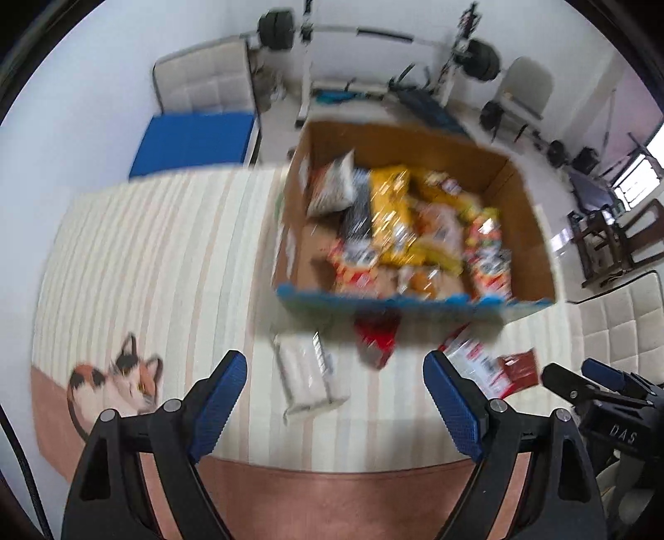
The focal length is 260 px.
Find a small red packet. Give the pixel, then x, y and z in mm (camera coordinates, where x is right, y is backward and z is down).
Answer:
(375, 339), at (49, -291, 68)

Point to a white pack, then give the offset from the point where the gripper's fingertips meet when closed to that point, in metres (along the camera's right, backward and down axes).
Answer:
[309, 376], offset (-0.028, -0.144, 0.073)

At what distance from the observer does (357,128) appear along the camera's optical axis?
1.014 feet

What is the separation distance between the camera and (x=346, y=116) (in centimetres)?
154.4

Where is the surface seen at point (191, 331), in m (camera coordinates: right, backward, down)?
(-0.196, -0.306, 0.069)

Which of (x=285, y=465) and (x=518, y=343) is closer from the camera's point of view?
(x=285, y=465)

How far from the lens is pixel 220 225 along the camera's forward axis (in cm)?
36.2

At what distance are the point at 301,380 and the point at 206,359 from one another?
0.433ft

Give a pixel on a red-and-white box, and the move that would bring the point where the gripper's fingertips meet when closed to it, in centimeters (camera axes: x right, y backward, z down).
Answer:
(477, 366), offset (20.0, -17.2, 8.4)

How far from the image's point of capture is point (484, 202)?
0.387 meters

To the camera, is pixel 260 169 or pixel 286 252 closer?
pixel 286 252

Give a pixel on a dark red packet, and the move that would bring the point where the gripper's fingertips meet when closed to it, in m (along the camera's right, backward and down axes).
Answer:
(518, 367), offset (0.284, -0.170, 0.097)

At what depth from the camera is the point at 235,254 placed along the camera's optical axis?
34.7 cm

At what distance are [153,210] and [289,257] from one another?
31.6cm

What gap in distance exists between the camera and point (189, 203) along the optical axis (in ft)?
1.234

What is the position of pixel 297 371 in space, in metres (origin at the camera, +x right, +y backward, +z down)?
(-0.041, -0.276, 0.103)

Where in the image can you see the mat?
(145, 258)

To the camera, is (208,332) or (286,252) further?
(208,332)

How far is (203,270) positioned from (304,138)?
9.15 inches

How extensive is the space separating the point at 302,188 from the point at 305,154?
0.052m

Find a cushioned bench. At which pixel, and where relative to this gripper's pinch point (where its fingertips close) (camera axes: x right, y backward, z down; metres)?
(203, 83), offset (-0.481, -0.506, -0.766)

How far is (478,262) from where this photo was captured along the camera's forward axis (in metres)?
0.313

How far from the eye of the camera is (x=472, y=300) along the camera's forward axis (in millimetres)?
215
